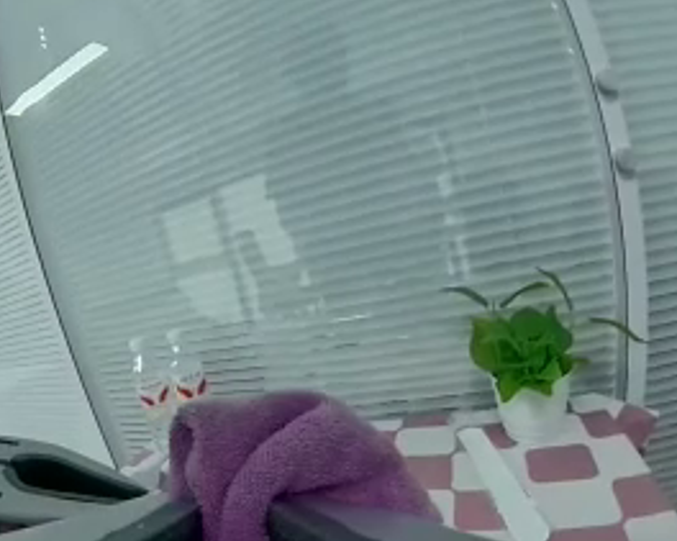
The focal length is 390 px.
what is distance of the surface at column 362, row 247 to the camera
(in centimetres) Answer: The surface at column 362, row 247 sits 62.2 centimetres from the camera.
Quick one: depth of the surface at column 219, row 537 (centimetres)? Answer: From where the picture was taken, the surface at column 219, row 537 is about 8.5 centimetres away.
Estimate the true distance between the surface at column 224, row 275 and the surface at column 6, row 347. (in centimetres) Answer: The straight-line distance between the surface at column 224, row 275 and the surface at column 6, row 347 is 74.2 centimetres.
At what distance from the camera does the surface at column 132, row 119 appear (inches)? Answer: The z-distance from the camera to the surface at column 132, row 119 is 25.1 inches.
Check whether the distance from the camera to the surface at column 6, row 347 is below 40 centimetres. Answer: Nope.
